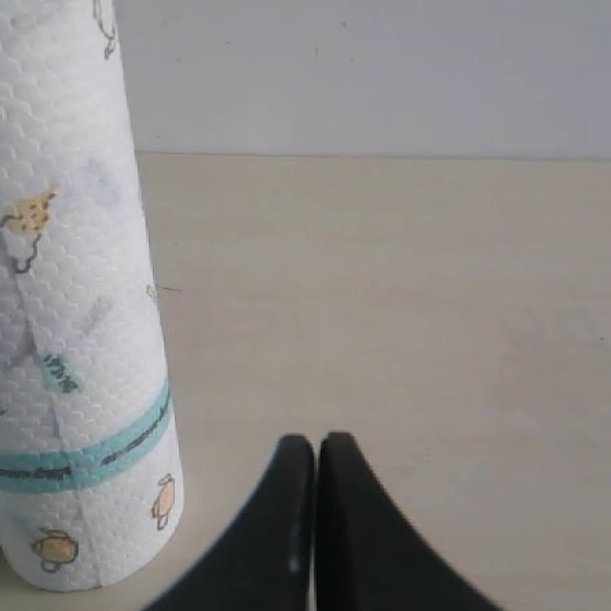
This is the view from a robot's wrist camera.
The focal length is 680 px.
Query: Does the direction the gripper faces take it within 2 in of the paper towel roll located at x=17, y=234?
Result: no
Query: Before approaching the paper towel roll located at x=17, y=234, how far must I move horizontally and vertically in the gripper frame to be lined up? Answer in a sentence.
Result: To line the gripper up with the paper towel roll located at x=17, y=234 in its own frame, it should move 0.088 m to the left and 0.020 m up.
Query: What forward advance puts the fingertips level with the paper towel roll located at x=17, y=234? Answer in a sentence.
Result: Depth-wise, along the approach, the paper towel roll located at x=17, y=234 lies in front of the fingers by 0.095 m.
